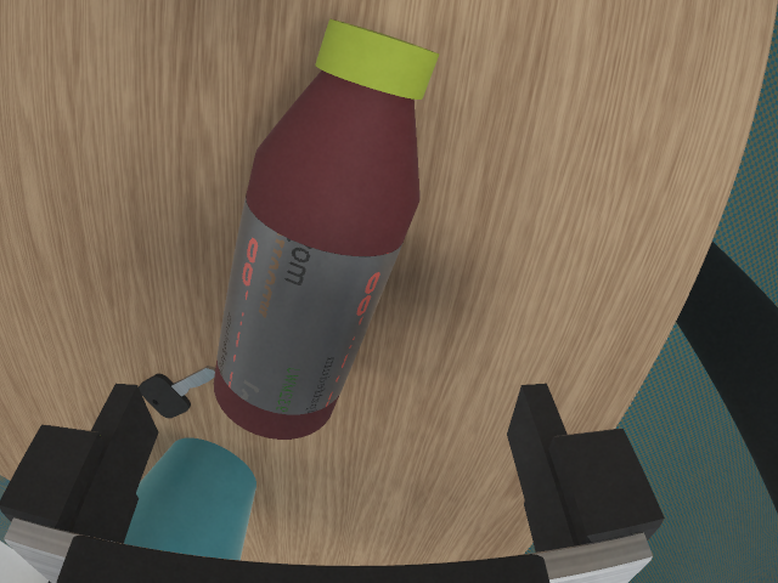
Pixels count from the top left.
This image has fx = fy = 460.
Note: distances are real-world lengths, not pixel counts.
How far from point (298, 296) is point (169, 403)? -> about 15.1 cm
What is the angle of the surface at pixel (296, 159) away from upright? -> about 58°
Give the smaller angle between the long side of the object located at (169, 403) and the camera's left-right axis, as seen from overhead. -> about 33°
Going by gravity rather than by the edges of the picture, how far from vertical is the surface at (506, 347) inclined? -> about 90°
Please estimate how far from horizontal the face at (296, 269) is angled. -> about 1°
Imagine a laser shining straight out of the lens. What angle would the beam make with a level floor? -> about 59°
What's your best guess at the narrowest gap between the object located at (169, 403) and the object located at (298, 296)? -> about 3.2 cm
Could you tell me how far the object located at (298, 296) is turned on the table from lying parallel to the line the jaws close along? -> about 71°
